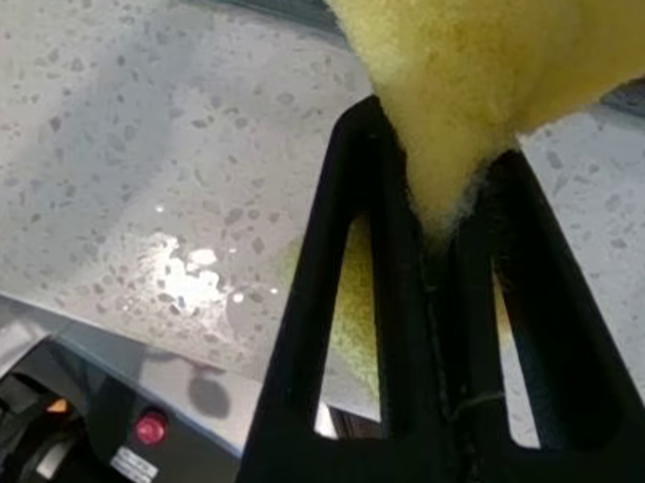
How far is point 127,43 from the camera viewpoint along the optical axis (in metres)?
0.30

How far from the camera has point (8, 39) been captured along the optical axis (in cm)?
30.2

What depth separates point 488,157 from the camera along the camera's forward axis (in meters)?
0.10

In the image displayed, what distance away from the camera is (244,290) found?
302 millimetres

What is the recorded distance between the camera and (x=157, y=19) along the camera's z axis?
0.962 ft

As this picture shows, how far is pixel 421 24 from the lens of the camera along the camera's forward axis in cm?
10.1

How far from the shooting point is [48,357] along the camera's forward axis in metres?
1.04

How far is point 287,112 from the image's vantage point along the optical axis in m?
0.29

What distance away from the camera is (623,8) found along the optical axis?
10.6 centimetres
